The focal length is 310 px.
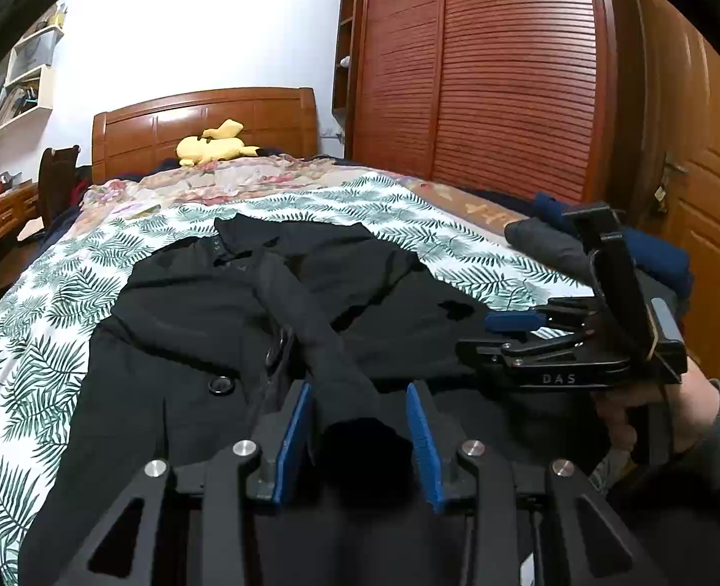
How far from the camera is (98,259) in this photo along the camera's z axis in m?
0.44

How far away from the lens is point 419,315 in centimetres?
32.4

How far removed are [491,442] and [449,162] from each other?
1.12m

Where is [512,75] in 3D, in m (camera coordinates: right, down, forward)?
(0.492, -0.715, 0.724)

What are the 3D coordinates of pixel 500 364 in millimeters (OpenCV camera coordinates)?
(101, 50, 200)

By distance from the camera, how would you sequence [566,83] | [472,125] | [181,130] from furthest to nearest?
1. [181,130]
2. [472,125]
3. [566,83]

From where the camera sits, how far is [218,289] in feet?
1.22

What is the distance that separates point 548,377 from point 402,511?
114 millimetres

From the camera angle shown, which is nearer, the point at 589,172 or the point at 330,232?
the point at 330,232

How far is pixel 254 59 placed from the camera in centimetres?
146.7

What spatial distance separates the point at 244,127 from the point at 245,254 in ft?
5.02

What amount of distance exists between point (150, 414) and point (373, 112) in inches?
65.40

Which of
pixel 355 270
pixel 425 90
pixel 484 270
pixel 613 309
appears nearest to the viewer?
pixel 613 309

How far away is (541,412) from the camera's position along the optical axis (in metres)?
0.20

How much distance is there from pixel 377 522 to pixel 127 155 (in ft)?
6.48

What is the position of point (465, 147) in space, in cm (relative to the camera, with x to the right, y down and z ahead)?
(38.6, -54.1, 99.6)

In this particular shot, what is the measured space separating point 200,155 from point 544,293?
1.63 m

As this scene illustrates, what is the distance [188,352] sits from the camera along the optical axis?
0.852 feet

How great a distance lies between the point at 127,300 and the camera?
0.31 metres

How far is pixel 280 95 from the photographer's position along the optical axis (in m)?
1.64

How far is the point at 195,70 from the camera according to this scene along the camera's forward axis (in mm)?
1313

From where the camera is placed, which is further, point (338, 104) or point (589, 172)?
point (338, 104)

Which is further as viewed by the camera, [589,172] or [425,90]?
[425,90]
